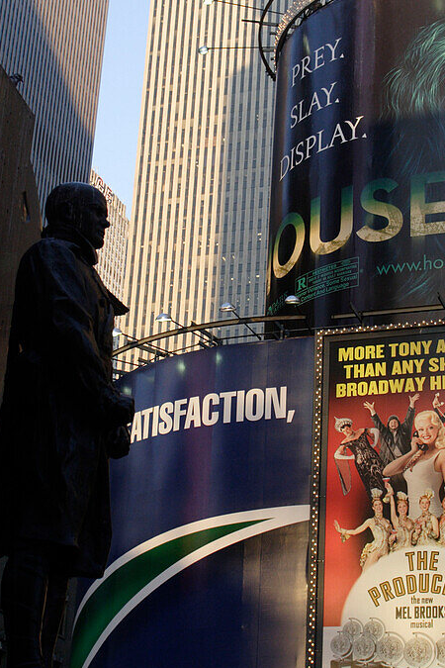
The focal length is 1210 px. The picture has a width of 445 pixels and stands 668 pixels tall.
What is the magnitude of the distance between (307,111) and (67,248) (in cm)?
2740

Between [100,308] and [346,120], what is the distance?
25788mm

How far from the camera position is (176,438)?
29.3 m

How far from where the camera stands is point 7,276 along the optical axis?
711 cm

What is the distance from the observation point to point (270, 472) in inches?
1081

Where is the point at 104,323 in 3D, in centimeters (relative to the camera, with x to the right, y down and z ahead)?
(-62, -6, 635)

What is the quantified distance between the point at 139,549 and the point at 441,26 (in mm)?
15116

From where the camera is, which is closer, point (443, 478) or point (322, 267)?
point (443, 478)

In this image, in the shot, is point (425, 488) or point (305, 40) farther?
point (305, 40)

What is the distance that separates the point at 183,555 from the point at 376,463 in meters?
5.30

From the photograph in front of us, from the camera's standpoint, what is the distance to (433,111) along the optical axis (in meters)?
29.7

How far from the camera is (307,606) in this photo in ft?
83.6

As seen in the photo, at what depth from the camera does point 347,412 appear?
26.4 metres

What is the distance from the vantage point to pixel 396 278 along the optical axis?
2887 cm

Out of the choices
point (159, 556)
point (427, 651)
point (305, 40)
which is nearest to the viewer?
point (427, 651)

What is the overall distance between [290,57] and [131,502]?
13565 mm

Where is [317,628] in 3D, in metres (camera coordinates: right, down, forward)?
(1.93, 5.96, 24.73)

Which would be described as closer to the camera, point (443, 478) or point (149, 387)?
point (443, 478)

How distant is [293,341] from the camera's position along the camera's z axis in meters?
28.3

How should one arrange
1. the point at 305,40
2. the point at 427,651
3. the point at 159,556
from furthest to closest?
the point at 305,40, the point at 159,556, the point at 427,651

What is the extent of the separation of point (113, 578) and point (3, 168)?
2311cm

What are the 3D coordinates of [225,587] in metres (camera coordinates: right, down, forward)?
(0.08, 5.58, 26.90)

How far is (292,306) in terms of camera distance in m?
31.1
